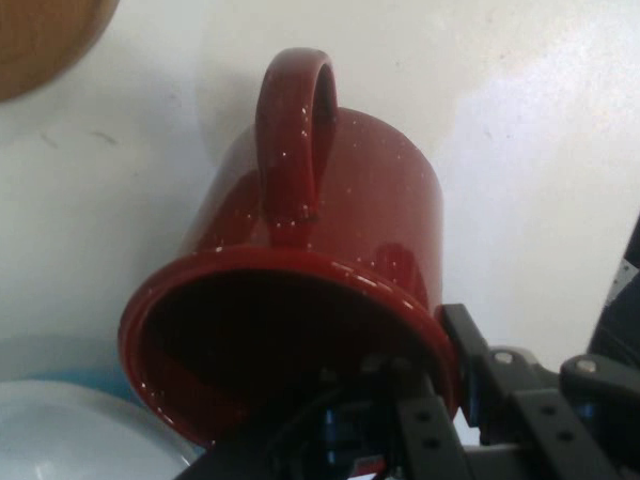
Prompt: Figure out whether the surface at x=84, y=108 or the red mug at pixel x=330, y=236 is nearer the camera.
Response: red mug at pixel x=330, y=236

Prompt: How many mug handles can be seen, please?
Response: There is one mug handle in view.

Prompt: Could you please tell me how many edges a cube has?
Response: A cube has twelve edges.

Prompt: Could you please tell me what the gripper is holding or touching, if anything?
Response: The gripper appears to be holding a dark red mug by its rim.

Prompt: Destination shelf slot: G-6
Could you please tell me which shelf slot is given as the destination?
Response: Shelf slot G-6.

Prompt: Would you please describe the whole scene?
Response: A shiny dark red mug is tilted on its side above or against a white surface, with its open end facing the camera and black gripper fingers at its rim. Part of a round wooden object shows in the top left corner, and a pale, rounded, shiny object is in the bottom left. The right edge of the view is dark.

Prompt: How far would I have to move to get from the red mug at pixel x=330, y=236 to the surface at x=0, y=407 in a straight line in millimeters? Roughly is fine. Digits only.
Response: 172

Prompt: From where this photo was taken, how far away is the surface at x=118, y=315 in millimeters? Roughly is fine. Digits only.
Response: 303

